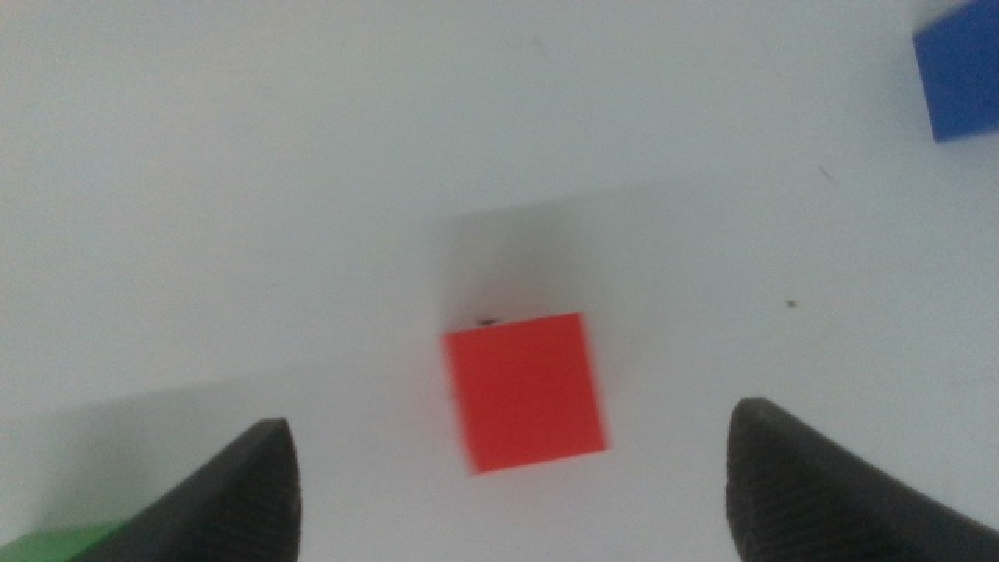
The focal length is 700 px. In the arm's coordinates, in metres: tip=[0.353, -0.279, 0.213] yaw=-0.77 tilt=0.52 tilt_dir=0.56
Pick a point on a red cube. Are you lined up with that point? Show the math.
Red cube: at (522, 373)
Spot straight below the gripper: (471, 411)
Gap right in the image ≈ 0.018 m
Gap up in the image ≈ 0.012 m
Image right, in the arm's axes = (cos(yaw), sin(yaw)) = (cos(-0.77), sin(-0.77)) = (0.718, -0.696)
Image up, in the arm's axes = (-sin(yaw), cos(yaw)) = (0.696, 0.718)
Move = gap right × image right + gap up × image up = 0.018 × (0.718, -0.696) + 0.012 × (0.696, 0.718) = (0.021, -0.004) m
New position = tip + move = (0.353, -0.279) + (0.021, -0.004) = (0.374, -0.283) m
Distance to move = √(0.021² + (-0.004)²) = 0.021 m
Lined up (within 0.02 m)? 0.021 ≥ 0.02, so no
